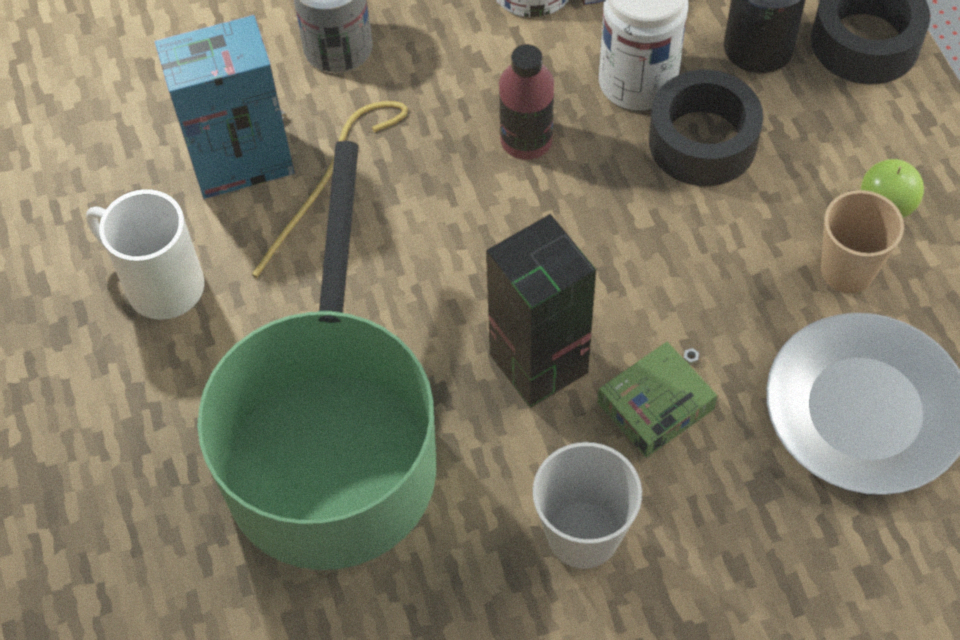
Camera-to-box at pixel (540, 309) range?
128 cm, roughly.

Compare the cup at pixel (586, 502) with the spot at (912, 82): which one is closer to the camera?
The cup at pixel (586, 502).

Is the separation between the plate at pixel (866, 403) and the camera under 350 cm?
yes

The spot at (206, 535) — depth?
Estimated at 138 cm.

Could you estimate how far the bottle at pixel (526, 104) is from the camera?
It's roughly 149 cm from the lens.

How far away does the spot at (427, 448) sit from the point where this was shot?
It's roughly 130 cm from the lens.

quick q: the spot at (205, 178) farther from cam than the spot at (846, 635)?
yes

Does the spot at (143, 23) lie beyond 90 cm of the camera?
yes

